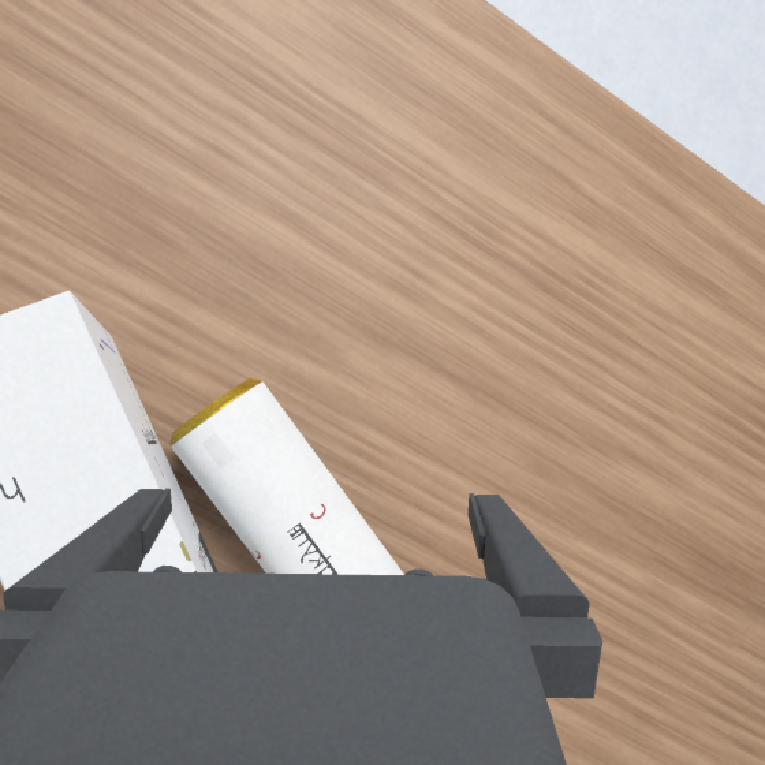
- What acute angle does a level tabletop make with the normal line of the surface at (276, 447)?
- 64°
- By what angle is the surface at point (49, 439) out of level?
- 0°
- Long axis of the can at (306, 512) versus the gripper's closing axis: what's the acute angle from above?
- 52°
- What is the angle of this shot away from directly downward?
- 15°
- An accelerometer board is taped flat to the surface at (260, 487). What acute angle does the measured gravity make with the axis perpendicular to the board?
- 11°
